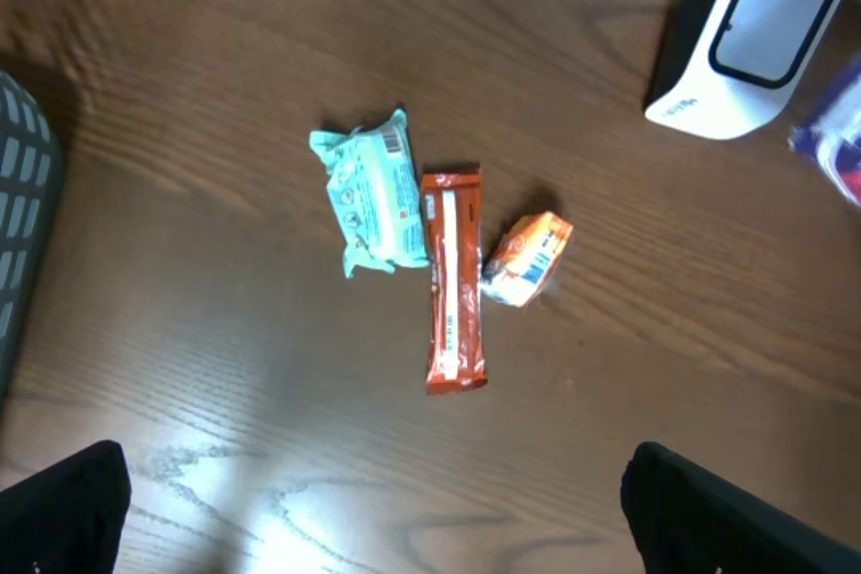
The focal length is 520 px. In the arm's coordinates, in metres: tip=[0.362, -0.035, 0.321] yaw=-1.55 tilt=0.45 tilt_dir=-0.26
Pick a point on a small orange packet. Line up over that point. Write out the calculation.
Small orange packet: at (453, 190)
Spot straight below the gripper: (317, 317)
Gap right in the picture ≈ 0.106 m
Gap up in the picture ≈ 0.103 m
Picture right, in the arm's axes = (cos(yaw), sin(yaw)) = (cos(-1.55), sin(-1.55)) = (0.021, -1.000)
Picture up, in the arm's axes = (-sin(yaw), cos(yaw)) = (1.000, 0.021)
Move = gap right × picture right + gap up × picture up = 0.106 × (0.021, -1.000) + 0.103 × (1.000, 0.021) = (0.105, -0.104) m
New position = tip + move = (0.362, -0.035) + (0.105, -0.104) = (0.467, -0.139) m
Distance to move = √(0.105² + (-0.104)²) = 0.148 m
Already lined up (within 0.02 m)? 0.148 ≥ 0.02, so no
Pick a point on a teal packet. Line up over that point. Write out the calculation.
Teal packet: at (367, 160)
Spot straight below the gripper: (317, 317)
Gap right in the picture ≈ 0.036 m
Gap up in the picture ≈ 0.120 m
Picture right, in the arm's axes = (cos(yaw), sin(yaw)) = (cos(-1.55), sin(-1.55)) = (0.021, -1.000)
Picture up, in the arm's axes = (-sin(yaw), cos(yaw)) = (1.000, 0.021)
Move = gap right × picture right + gap up × picture up = 0.036 × (0.021, -1.000) + 0.120 × (1.000, 0.021) = (0.121, -0.033) m
New position = tip + move = (0.362, -0.035) + (0.121, -0.033) = (0.483, -0.068) m
Distance to move = √(0.121² + (-0.033)²) = 0.125 m
Already lined up (within 0.02 m)? 0.125 ≥ 0.02, so no
